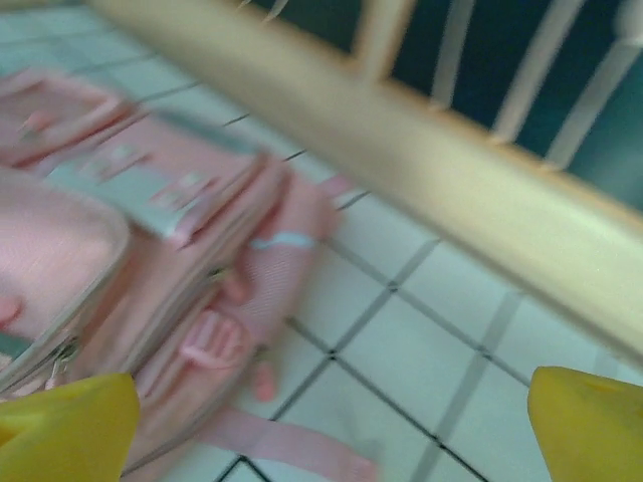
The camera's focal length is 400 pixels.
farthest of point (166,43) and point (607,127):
Point (166,43).
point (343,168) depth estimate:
50 cm.
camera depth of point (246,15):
51 cm.
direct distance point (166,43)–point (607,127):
61 cm.
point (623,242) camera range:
37 cm.
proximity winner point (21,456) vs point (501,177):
Point (21,456).
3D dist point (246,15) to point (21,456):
56 cm.
